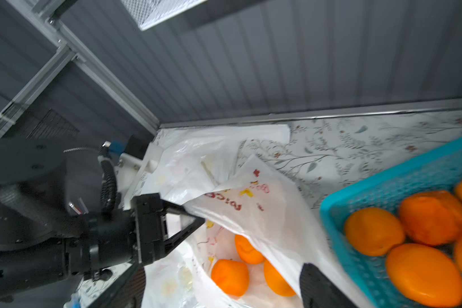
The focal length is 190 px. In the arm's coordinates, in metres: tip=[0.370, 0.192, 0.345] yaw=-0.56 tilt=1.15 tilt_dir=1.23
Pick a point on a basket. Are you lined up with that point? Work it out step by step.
Basket: pixel (372, 190)
Spot straight below the gripper: (305, 304)
Offset right in the image ≈ 0.138 m
Offset up in the image ≈ 0.128 m
Image right, in the arm's axes = (cos(yaw), sin(yaw)) = (cos(-0.56), sin(-0.56)) = (0.847, -0.531)
Image up, in the arm's axes = (-sin(yaw), cos(yaw)) = (0.531, 0.847)
Move = offset right × image right + offset up × image up = 0.138 × (0.847, -0.531) + 0.128 × (0.531, 0.847) = (0.185, 0.035) m
Target = tip + move = (0.370, 0.192) + (0.185, 0.035) = (0.555, 0.227) m
Distance to move = √(0.185² + 0.035²) = 0.188 m
Lined up (within 0.02 m)? 0.188 ≥ 0.02, so no
